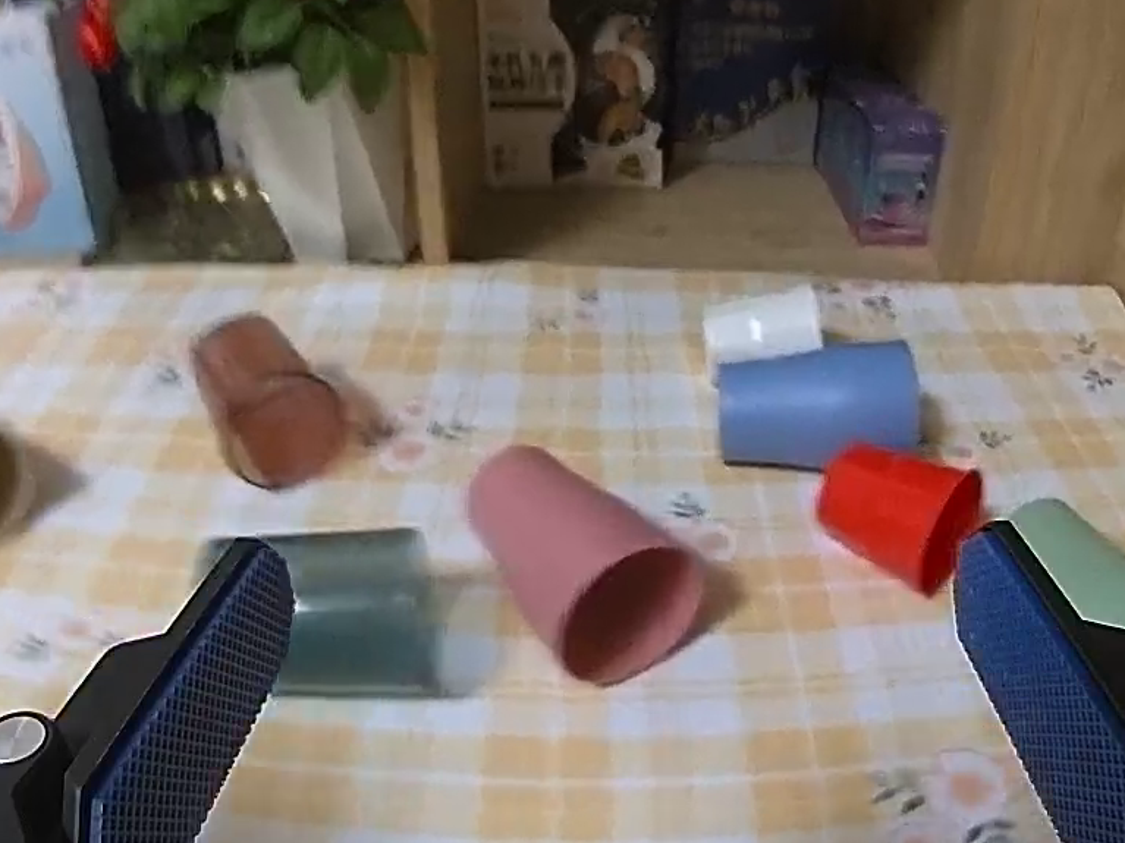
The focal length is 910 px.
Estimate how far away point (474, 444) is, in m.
0.51
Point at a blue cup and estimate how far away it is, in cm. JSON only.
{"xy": [789, 411], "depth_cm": 46.4}
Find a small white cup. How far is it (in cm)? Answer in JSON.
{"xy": [764, 324], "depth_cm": 53.0}
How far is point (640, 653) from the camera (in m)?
0.38
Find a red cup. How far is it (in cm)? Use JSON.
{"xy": [904, 510], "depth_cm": 39.5}
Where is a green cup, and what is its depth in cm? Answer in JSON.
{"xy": [1115, 590], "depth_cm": 32.3}
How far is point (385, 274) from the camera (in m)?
0.67
